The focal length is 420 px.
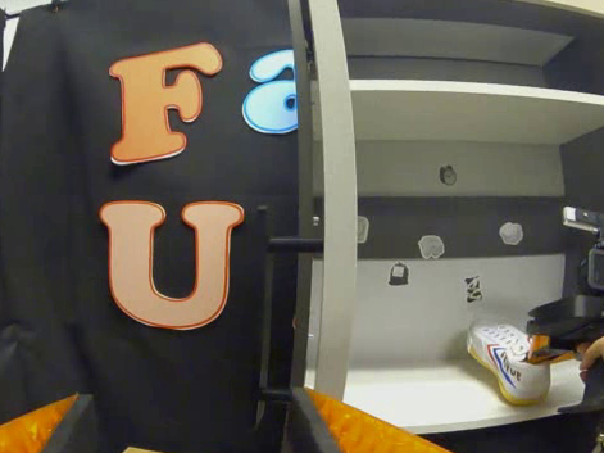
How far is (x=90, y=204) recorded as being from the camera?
2.800 feet

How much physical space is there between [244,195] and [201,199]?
0.093m

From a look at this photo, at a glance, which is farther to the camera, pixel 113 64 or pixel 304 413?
pixel 113 64

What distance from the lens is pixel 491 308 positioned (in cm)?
74.1

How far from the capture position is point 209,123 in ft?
2.818

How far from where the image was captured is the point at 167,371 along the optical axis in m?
0.863

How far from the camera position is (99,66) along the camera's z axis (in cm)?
85.8

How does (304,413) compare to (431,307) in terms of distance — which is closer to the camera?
(304,413)

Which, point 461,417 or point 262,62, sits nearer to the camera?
point 461,417

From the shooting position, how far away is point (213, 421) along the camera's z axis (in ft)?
2.863

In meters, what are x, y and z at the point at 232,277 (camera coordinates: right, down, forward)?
(-0.145, 0.125, 0.860)

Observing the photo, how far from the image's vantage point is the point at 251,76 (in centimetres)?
86.1

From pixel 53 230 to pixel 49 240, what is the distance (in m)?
0.031

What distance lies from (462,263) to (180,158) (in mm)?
637

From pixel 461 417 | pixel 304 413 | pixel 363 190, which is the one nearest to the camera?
pixel 304 413

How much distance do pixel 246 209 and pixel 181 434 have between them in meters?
0.651

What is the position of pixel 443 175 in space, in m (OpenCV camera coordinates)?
(0.272, -0.105, 0.744)

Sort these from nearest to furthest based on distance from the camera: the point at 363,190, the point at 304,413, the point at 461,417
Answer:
the point at 304,413, the point at 461,417, the point at 363,190

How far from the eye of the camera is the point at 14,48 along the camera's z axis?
830 mm

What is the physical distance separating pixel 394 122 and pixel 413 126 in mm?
39

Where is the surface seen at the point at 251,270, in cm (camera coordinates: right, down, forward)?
(-10.4, 10.5, 86.0)

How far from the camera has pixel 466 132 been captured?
680 millimetres

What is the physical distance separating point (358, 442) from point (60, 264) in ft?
3.185
